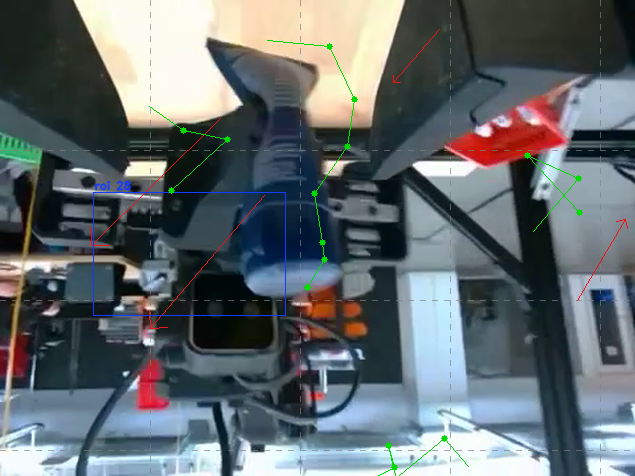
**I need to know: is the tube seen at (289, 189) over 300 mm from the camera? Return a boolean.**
false

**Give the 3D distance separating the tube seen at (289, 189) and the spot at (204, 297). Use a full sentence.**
The segment joining the tube seen at (289, 189) and the spot at (204, 297) has a length of 107 mm.

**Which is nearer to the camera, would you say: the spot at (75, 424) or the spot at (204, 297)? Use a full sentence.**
Of the spot at (75, 424) and the spot at (204, 297), nearest the camera position is the spot at (204, 297).

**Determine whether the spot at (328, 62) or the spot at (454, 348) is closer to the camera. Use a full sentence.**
In the comparison between the spot at (328, 62) and the spot at (454, 348), the closer to the camera is the spot at (328, 62).

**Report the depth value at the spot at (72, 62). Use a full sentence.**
Looking through the camera, the spot at (72, 62) is about 78 mm away.

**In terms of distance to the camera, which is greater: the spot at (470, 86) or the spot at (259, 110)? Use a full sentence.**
For the spot at (470, 86) versus the spot at (259, 110), the deeper object is the spot at (259, 110).

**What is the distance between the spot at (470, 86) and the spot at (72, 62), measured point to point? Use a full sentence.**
The spot at (470, 86) and the spot at (72, 62) sit about 71 mm from each other.

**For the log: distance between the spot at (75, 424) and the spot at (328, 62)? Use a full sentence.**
The actual distance between the spot at (75, 424) and the spot at (328, 62) is close to 5150 mm.

